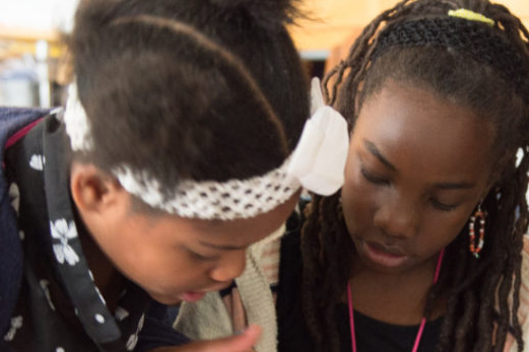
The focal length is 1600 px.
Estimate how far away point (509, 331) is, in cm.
145.4
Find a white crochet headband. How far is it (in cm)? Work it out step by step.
Location: (240, 192)
Edge pixels: (74, 148), (343, 167)
Size in pixels = sqrt((343 - 74)^2 + (167 - 148)^2) = 270 px
Real size ≈ 17.4 cm
Distance = focal length * real size / size in pixels = 1600 * 17.4 / 270 = 103.1 cm
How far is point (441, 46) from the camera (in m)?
1.36
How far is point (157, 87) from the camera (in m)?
0.97
